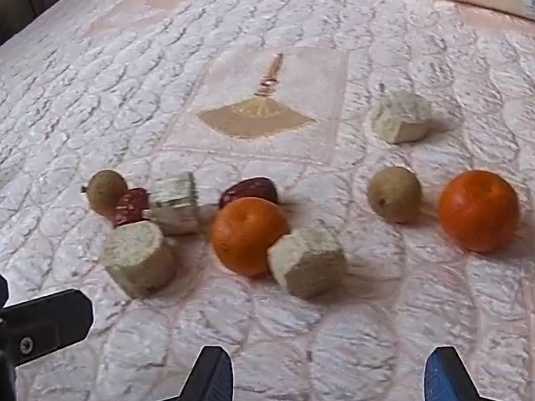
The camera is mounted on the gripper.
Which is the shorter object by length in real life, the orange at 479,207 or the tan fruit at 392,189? The tan fruit
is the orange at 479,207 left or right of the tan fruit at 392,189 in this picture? Right
